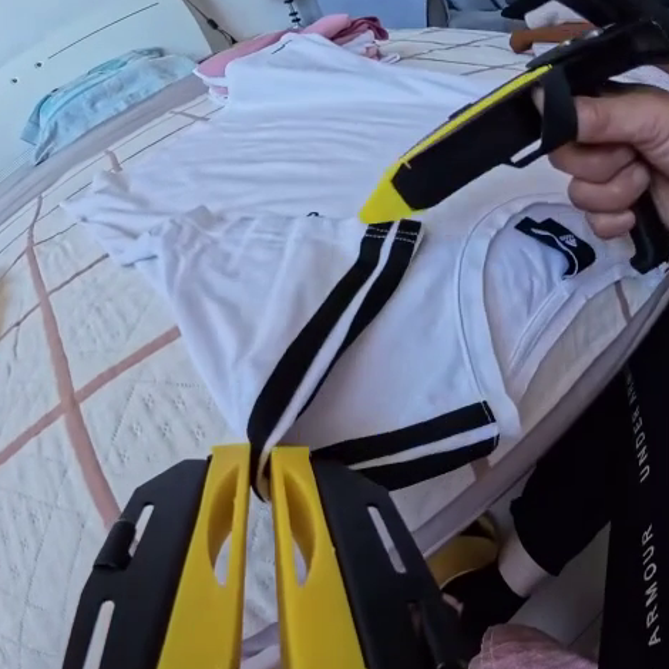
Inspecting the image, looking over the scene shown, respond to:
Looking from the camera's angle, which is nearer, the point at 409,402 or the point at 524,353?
the point at 409,402

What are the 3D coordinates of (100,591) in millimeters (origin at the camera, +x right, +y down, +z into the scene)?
(-45, 48, 57)

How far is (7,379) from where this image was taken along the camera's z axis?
11.85 inches

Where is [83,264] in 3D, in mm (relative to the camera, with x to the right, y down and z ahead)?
(-293, -102, 427)

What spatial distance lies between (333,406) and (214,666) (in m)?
0.17

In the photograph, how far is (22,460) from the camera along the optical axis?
0.731ft

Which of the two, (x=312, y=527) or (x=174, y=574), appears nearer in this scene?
(x=174, y=574)

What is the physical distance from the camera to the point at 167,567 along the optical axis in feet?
0.22

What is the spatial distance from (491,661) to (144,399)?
1.552 feet

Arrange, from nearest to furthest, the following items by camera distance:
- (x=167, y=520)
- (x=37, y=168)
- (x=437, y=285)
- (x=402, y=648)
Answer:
(x=402, y=648), (x=167, y=520), (x=437, y=285), (x=37, y=168)

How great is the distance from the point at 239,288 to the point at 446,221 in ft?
0.53

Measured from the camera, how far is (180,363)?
0.26 metres

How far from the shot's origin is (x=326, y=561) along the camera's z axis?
76mm

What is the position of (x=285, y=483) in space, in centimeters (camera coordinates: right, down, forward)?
(-1.3, 4.0, 10.3)

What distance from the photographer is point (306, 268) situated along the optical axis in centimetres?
28.6

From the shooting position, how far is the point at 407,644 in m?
0.06

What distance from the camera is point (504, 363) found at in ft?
0.87

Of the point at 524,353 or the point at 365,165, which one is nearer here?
the point at 524,353

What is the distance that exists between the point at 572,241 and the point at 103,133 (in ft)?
5.18

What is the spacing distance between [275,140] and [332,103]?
16.0 cm

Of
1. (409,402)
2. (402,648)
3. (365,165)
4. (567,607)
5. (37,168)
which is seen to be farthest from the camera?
(37,168)

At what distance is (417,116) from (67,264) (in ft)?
1.54

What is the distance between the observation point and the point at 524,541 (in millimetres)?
499
